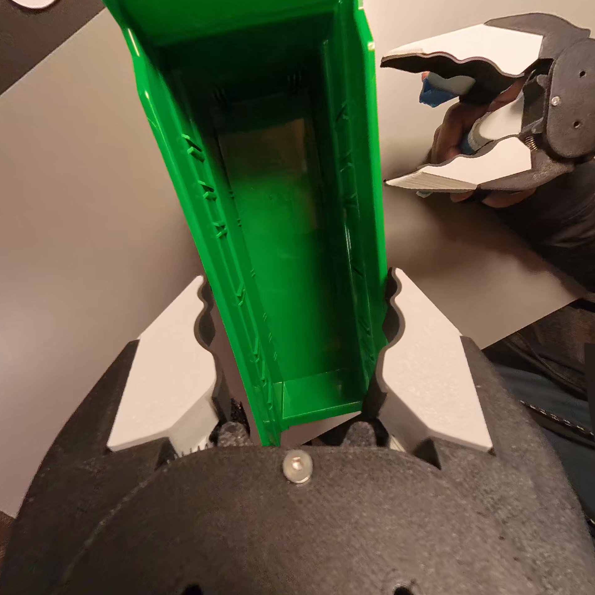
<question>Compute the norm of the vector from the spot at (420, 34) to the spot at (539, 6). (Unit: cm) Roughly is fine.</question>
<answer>Somewhere around 12 centimeters.</answer>
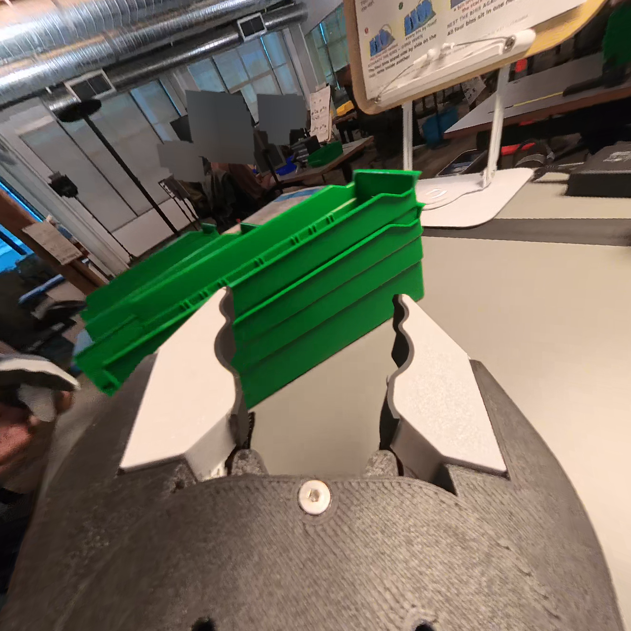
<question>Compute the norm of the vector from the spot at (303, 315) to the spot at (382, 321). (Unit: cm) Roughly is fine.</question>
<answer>Somewhere around 9 centimeters.</answer>
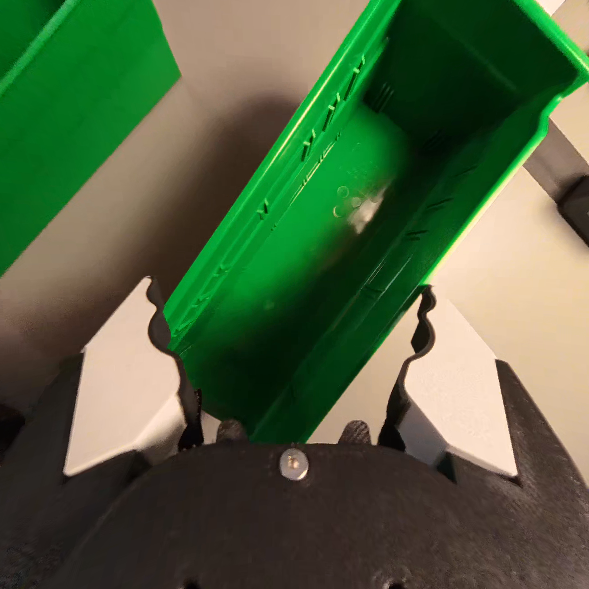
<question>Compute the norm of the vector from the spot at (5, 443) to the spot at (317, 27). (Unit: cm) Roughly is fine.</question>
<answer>Somewhere around 51 centimeters.</answer>
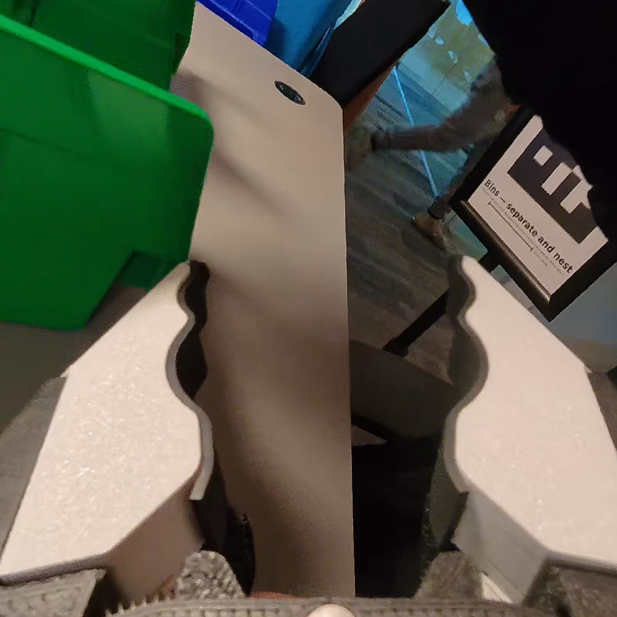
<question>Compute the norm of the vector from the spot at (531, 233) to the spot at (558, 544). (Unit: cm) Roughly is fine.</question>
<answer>Somewhere around 66 centimeters.</answer>
